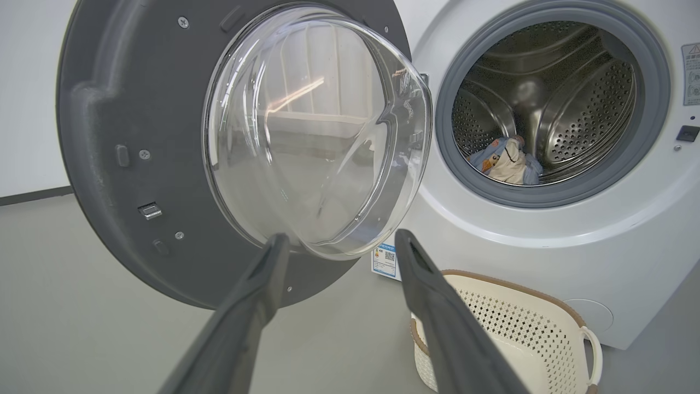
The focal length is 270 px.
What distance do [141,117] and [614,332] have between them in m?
0.794

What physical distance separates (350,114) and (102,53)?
0.218 metres

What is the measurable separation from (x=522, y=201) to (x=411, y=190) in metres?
0.260

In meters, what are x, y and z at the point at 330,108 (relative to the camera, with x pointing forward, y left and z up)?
(0.287, 0.019, 0.088)

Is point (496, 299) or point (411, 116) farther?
point (496, 299)

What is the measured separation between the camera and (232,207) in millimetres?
240

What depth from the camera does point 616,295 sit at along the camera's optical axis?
0.455 meters

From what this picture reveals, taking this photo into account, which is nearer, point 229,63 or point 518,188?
point 229,63

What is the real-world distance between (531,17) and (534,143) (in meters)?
0.416

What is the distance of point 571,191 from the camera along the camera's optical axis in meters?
0.437

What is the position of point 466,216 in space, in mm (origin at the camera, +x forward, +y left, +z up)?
(543, -241, -53)

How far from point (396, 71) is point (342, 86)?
0.241 feet

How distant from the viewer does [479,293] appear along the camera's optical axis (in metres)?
0.560

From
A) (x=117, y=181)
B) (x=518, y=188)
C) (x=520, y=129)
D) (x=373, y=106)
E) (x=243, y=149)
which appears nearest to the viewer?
(x=117, y=181)

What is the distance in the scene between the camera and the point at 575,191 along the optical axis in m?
0.434

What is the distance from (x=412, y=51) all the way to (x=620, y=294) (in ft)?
1.851

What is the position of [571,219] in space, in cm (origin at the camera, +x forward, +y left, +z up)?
(45.3, -39.0, -5.0)

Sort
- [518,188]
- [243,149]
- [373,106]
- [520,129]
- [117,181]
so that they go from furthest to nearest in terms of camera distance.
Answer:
[520,129] > [518,188] > [373,106] > [243,149] > [117,181]

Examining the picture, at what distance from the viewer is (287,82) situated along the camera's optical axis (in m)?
0.247

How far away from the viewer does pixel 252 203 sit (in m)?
0.246

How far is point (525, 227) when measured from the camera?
0.498 m

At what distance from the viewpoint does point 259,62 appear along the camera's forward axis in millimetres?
227

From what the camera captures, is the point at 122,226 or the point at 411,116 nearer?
the point at 122,226
